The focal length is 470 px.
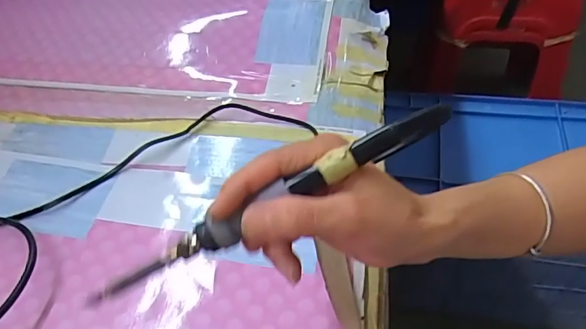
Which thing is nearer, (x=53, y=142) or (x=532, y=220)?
(x=532, y=220)

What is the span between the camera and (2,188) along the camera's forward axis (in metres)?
0.429

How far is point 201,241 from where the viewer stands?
24.6cm

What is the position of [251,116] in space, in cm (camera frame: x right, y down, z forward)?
(-4.1, -4.7, 46.3)

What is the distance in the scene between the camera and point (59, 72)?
528 mm

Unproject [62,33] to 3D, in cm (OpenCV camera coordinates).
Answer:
(-27.1, -15.4, 55.7)

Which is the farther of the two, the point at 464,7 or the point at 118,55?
the point at 464,7

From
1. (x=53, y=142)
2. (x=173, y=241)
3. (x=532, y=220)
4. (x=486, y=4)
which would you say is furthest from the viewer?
(x=486, y=4)

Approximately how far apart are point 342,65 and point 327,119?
81mm

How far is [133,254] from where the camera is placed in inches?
14.79

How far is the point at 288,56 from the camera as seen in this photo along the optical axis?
51.8 centimetres

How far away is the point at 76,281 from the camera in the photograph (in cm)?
36.5

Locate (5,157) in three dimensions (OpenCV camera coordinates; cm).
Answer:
(-27.5, -0.6, 45.3)

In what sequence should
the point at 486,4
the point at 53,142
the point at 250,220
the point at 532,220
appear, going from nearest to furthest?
the point at 250,220
the point at 532,220
the point at 53,142
the point at 486,4

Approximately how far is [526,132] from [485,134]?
0.077 meters

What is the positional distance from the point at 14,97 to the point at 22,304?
10.07 inches

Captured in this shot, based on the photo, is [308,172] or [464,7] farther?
[464,7]

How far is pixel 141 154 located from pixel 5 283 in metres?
0.149

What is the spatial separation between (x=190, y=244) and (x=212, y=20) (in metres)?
0.365

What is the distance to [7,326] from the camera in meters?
0.346

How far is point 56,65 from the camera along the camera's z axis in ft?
1.744

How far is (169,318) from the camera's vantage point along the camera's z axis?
341 millimetres

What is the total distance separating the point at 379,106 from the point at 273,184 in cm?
26.7
